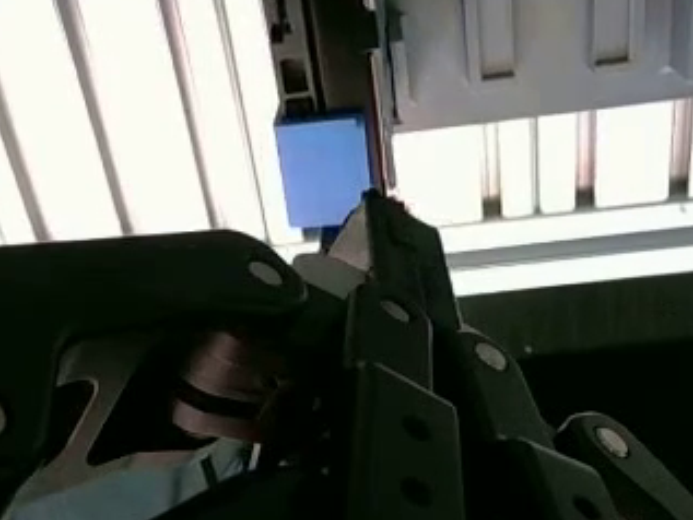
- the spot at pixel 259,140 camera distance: 36.7 cm
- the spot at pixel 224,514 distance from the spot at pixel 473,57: 27.8 cm
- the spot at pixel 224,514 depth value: 8.1 cm
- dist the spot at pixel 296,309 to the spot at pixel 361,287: 1.3 cm
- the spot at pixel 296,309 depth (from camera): 11.2 cm
